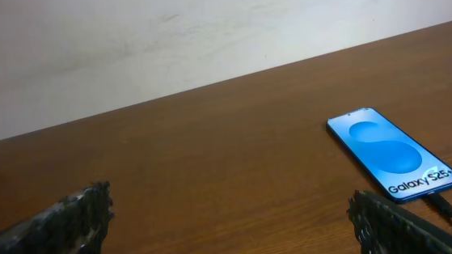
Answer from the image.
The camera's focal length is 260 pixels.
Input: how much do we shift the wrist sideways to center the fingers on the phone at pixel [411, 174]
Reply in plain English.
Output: To line the gripper up with the phone at pixel [411, 174], it needs to move 19.1 cm to the right.
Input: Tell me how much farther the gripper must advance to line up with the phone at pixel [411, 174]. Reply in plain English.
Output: The fingertips would draw even with the phone at pixel [411, 174] after a forward move of 15.1 cm.
